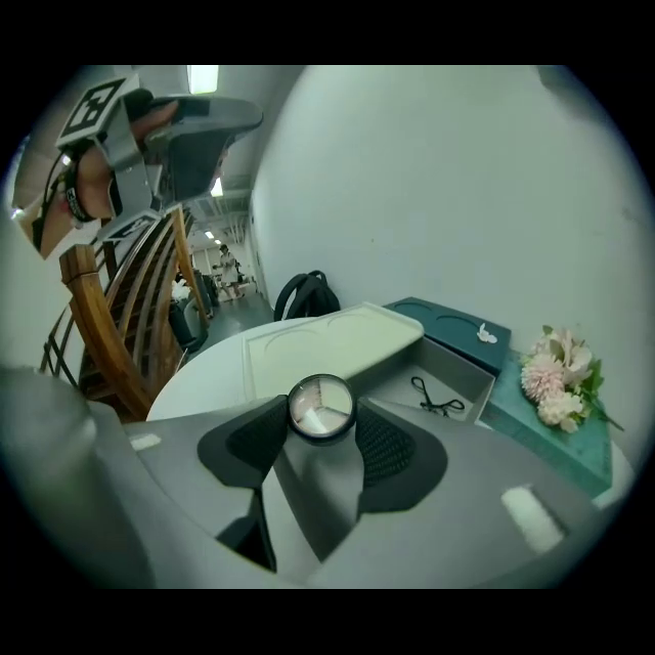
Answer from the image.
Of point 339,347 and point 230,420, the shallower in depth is point 230,420.
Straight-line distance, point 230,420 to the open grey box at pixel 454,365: 24.5cm.
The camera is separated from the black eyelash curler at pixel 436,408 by 15.4cm.
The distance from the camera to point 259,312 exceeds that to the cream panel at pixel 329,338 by 239.7cm.
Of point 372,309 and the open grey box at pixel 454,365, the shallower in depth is the open grey box at pixel 454,365.
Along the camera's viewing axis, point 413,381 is 20.0cm out.
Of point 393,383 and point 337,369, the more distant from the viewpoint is point 393,383.
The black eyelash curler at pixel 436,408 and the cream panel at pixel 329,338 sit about 17.0cm from each other.
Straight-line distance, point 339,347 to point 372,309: 13.2cm.
